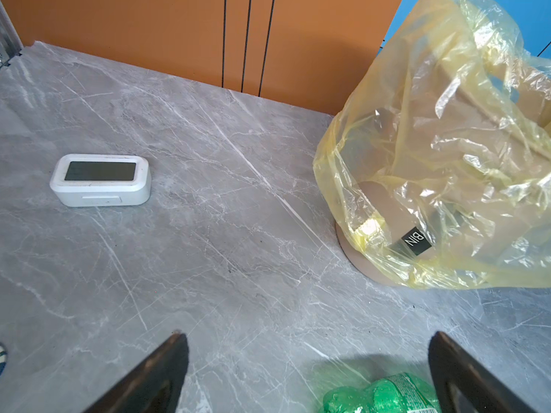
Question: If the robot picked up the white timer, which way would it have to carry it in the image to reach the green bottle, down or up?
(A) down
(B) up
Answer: (A) down

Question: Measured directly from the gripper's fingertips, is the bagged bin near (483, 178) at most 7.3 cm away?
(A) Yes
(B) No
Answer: (B) No

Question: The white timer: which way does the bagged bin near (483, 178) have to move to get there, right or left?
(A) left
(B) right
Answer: (A) left

